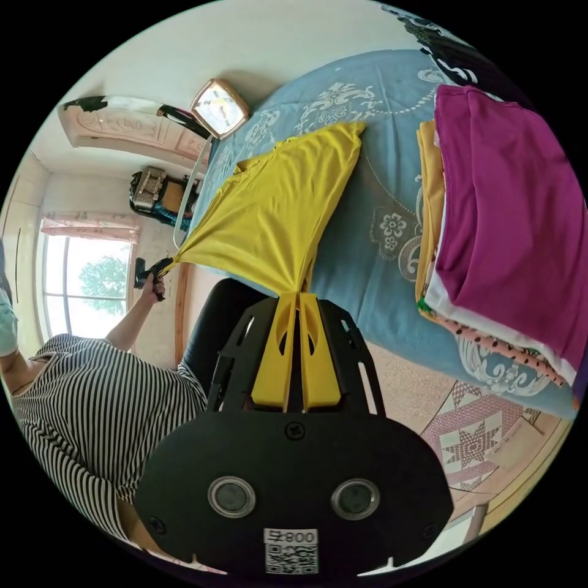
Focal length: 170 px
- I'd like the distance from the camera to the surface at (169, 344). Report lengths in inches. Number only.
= 117.8
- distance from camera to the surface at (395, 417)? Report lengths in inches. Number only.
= 24.7
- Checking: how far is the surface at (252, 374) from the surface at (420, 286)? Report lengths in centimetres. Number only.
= 20.8
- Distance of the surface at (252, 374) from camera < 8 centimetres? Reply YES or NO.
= YES
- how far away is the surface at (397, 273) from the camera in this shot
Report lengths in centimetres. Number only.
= 21.4
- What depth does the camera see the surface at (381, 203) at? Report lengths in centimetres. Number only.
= 23.0
